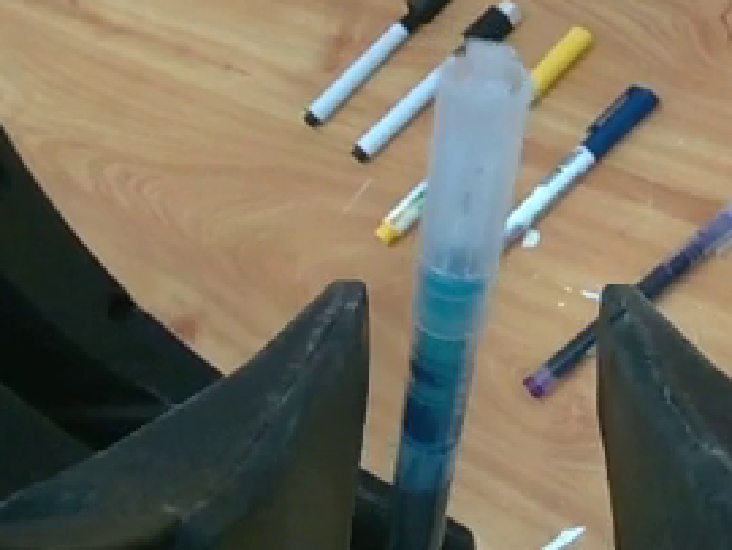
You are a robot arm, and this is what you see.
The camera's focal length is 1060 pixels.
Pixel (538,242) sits eighteen inches from the camera.
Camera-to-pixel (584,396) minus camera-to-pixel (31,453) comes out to ten inches.
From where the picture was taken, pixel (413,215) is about nineteen inches away.
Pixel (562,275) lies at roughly eighteen inches from the camera.
